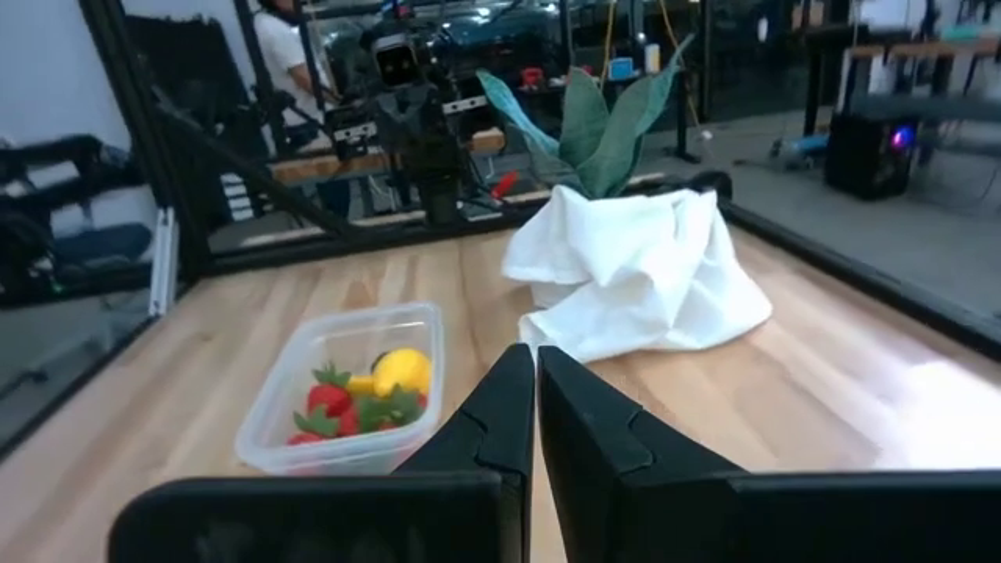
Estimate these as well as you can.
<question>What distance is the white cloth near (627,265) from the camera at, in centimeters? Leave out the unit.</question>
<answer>39.7</answer>
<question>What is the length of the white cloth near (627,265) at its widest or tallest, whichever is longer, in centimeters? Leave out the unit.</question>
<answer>18.7</answer>
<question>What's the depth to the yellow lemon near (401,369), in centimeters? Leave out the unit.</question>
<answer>35.4</answer>
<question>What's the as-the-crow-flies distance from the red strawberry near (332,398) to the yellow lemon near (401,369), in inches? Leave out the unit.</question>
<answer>2.1</answer>
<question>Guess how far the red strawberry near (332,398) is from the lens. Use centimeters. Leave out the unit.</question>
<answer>35.7</answer>
